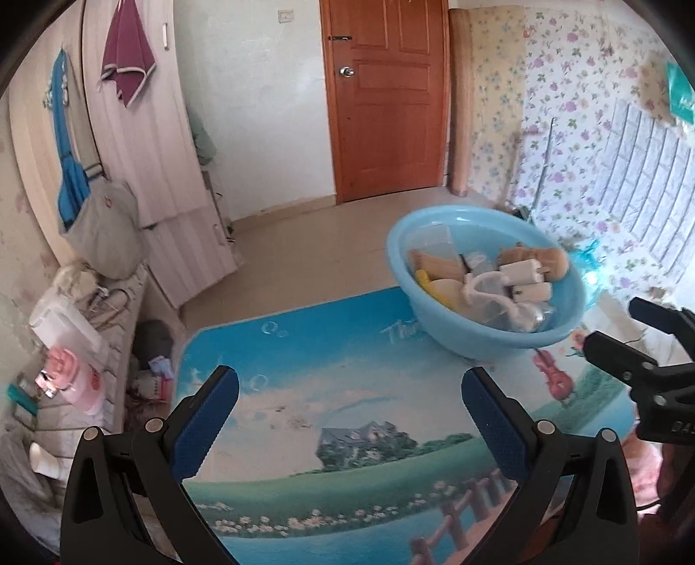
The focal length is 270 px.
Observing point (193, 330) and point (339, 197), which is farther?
point (339, 197)

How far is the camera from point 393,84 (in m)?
1.236

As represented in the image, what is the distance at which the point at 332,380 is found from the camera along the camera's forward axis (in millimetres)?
275

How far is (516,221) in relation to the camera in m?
0.333

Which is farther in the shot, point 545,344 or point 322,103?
point 322,103

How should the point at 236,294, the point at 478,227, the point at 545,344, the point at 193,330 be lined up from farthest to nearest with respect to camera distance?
the point at 236,294 > the point at 193,330 > the point at 478,227 > the point at 545,344

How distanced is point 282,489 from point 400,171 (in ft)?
6.036

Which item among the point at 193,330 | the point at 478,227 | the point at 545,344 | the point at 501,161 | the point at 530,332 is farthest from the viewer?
the point at 501,161

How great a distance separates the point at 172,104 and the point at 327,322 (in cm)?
71.5

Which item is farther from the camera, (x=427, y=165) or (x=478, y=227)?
(x=427, y=165)

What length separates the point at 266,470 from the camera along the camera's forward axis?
204 mm

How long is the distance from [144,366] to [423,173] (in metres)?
1.991

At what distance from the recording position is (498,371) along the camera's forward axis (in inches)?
10.27

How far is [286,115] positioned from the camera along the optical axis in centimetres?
118.6

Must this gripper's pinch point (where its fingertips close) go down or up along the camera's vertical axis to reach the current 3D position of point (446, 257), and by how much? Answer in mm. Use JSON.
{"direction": "up", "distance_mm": 80}

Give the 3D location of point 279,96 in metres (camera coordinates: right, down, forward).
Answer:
(-0.366, -1.023, 1.097)

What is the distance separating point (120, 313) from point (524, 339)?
83.9 centimetres

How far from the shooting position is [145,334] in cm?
79.3

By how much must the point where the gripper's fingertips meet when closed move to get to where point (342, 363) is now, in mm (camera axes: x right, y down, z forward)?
(-8, 45, 160)

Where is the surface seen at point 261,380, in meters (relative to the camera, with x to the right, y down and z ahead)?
(-0.100, 0.100, 0.279)

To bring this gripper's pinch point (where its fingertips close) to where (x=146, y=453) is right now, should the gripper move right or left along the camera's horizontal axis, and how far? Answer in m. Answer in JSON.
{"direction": "left", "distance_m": 0.054}

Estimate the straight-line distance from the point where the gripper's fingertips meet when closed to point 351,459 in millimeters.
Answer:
144

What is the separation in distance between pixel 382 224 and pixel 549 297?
4.299ft

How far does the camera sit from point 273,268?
1268 mm

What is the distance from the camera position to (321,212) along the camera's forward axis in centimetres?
161.9

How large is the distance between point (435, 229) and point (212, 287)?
1.161m

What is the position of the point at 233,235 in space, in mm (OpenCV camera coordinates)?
(-697, -339, 1481)
